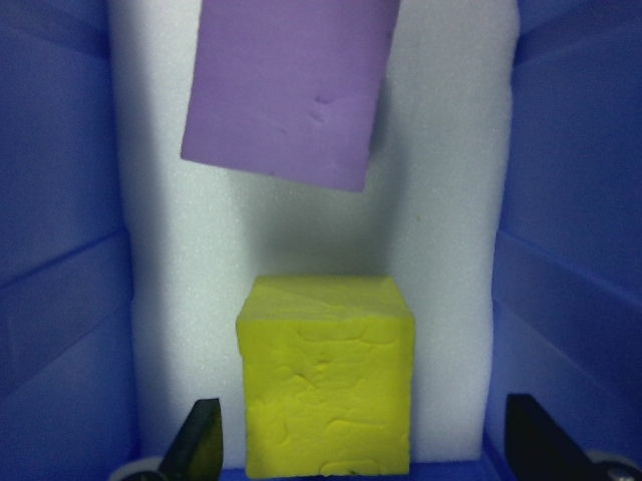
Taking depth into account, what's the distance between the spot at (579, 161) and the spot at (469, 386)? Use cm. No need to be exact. 12 centimetres.
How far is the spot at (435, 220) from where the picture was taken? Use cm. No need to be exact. 21 centimetres.
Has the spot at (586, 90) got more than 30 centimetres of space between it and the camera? No.
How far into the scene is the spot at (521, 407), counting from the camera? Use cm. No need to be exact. 13 centimetres.
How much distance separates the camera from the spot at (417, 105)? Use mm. 201 millimetres.
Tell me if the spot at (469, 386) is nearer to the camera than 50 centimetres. Yes.
